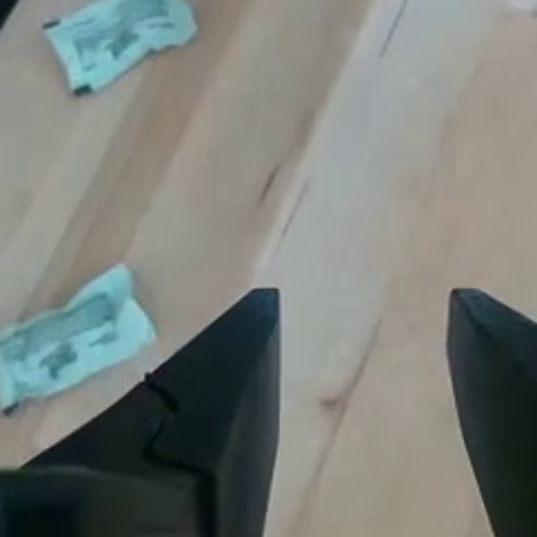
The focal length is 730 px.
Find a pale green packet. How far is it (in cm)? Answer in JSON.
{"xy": [134, 23], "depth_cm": 27.5}
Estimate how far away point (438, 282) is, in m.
0.23
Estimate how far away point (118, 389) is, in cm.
23.1
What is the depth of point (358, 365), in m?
0.22
